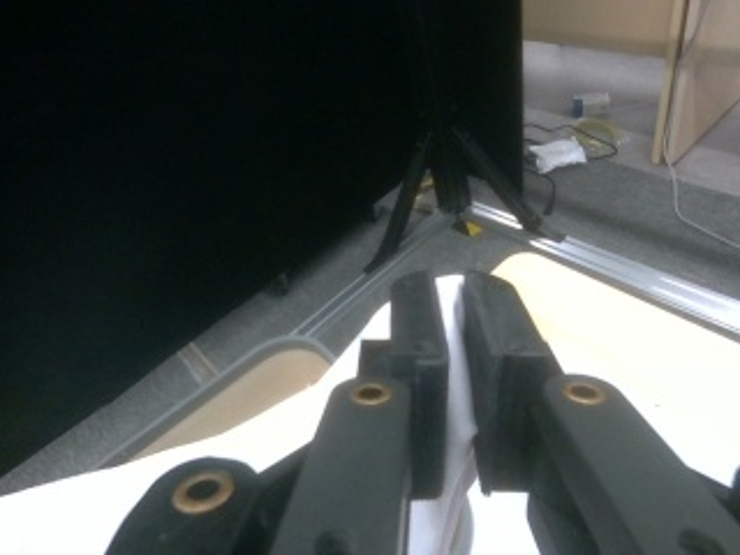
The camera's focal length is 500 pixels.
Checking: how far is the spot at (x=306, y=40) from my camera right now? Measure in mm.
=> Estimated at 1165 mm.
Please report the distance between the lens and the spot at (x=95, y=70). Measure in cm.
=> Depth: 93.5 cm.
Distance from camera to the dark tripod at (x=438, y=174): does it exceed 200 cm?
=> No.
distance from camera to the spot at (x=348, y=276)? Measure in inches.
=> Approximately 60.5 in.
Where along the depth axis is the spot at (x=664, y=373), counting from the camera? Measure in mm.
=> Its depth is about 376 mm.
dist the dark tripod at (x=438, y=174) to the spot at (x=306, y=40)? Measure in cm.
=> approx 55.3 cm
